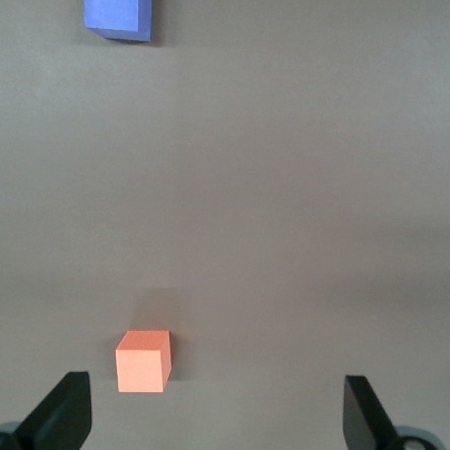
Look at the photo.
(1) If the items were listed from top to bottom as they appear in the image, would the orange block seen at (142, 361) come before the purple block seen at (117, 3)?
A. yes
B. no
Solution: B.
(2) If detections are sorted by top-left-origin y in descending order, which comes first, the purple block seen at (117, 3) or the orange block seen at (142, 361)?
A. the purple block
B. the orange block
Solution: B.
